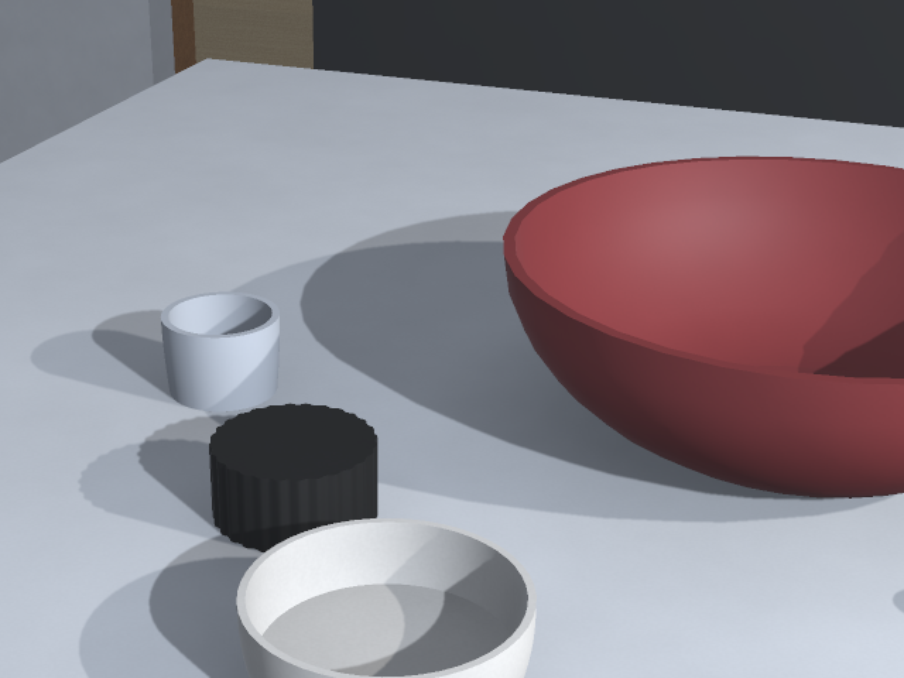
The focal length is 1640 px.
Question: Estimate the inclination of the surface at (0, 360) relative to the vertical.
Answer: about 90°

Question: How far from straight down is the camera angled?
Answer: about 66°

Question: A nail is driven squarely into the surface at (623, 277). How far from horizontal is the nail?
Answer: about 35°

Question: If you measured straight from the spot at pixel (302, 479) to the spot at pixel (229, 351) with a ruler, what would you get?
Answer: about 0.07 m

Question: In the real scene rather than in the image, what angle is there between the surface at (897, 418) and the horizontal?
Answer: about 81°

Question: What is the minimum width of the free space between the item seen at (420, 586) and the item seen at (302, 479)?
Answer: about 0.02 m

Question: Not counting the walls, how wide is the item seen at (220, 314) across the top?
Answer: about 0.03 m

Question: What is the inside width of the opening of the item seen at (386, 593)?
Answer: about 0.05 m

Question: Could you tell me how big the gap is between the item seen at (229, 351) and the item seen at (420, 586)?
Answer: about 0.09 m

